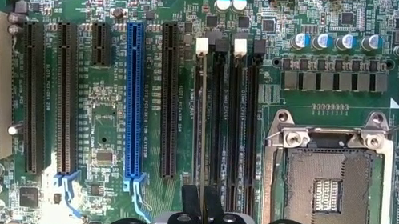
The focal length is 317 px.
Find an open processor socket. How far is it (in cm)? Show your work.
Position in the image: (327, 191)
Edges: (264, 181), (391, 184)
Size in the image = sqrt((391 - 264)^2 + (184 - 181)^2) = 127 px
Real size ≈ 7.6 cm
Distance = focal length * real size / size in the image = 317 * 7.6 / 127 = 19.0 cm
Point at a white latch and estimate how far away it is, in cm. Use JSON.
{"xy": [201, 46], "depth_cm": 16.9}
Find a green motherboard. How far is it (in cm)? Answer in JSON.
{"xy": [104, 110], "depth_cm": 19.2}
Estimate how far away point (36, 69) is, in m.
0.185
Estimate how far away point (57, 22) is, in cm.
19.0
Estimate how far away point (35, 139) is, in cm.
18.4
